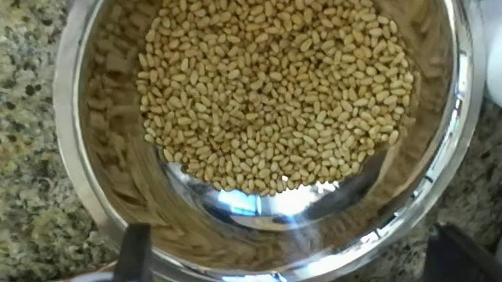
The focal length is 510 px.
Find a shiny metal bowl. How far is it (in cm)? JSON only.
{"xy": [241, 244], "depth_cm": 35.8}
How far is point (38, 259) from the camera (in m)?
0.389
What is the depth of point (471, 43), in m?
0.284
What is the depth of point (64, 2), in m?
0.316
